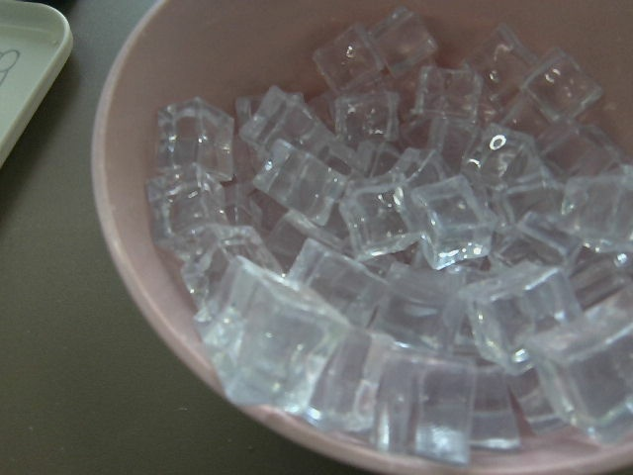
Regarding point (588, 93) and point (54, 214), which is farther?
point (54, 214)

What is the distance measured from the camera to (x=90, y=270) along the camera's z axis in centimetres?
22.0

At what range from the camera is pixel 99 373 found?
20.0 cm

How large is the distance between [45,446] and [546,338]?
0.193 m

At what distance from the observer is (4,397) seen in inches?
7.69

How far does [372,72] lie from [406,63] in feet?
0.053

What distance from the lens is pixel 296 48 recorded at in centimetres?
20.5

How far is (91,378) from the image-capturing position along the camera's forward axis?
19.9 cm

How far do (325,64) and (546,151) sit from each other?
0.106 metres

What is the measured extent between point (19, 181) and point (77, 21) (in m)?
0.122

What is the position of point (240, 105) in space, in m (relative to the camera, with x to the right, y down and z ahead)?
(-0.032, -0.057, 0.195)

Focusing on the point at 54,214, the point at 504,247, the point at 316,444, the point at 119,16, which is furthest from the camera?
the point at 119,16

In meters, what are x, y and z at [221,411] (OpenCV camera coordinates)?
(-0.040, 0.071, 0.192)

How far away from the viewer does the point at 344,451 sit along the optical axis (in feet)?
0.326

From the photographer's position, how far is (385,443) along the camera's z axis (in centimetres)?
10.3

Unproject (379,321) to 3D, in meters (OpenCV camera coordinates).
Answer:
(0.020, 0.027, 0.151)

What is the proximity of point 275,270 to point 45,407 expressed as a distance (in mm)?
117

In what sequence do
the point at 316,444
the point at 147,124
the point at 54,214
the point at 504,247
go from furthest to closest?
the point at 54,214 > the point at 504,247 > the point at 147,124 > the point at 316,444

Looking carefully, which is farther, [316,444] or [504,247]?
[504,247]

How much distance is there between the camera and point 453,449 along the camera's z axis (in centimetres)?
10.3

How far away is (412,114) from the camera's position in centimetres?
21.3

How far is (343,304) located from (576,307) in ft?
0.235

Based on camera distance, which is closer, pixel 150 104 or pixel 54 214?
pixel 150 104
